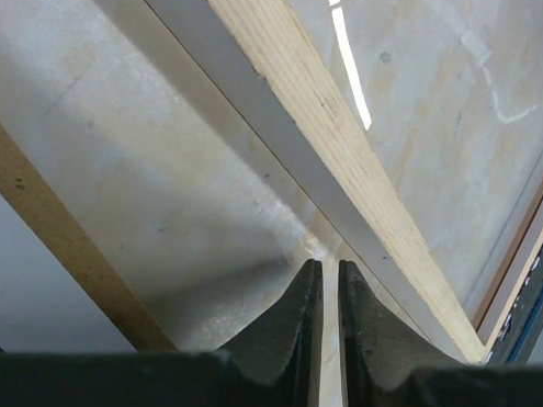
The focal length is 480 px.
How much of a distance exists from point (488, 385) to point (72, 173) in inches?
3.37

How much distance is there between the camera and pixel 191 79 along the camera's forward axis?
0.11m

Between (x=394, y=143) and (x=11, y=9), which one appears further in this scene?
(x=394, y=143)

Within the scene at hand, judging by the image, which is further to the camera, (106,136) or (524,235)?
(524,235)

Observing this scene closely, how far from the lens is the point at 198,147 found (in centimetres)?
11.6

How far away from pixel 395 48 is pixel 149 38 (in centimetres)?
9.0

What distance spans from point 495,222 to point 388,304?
0.21 m

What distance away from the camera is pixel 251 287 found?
142 millimetres

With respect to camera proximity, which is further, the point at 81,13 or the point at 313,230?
the point at 313,230

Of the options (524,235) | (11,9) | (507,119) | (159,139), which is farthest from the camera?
(524,235)

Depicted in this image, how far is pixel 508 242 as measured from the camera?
0.29 metres

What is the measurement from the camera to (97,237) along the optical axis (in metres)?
0.10

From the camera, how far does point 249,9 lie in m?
0.09

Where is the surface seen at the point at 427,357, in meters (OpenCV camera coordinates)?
(0.025, 0.025, 0.074)

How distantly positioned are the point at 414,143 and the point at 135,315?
0.12 metres

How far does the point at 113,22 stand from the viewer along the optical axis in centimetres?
9.5

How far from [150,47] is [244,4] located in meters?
0.02

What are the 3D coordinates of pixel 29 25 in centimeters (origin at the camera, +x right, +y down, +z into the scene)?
(-4.1, -3.0, 8.6)

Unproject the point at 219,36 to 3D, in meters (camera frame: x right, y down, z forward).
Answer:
(-0.009, -0.032, 0.092)

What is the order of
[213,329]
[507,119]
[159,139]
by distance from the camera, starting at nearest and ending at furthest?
[159,139] < [213,329] < [507,119]

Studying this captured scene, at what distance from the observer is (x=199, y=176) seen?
11.8cm

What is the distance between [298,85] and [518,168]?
22.9cm

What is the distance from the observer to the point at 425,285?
0.591 ft
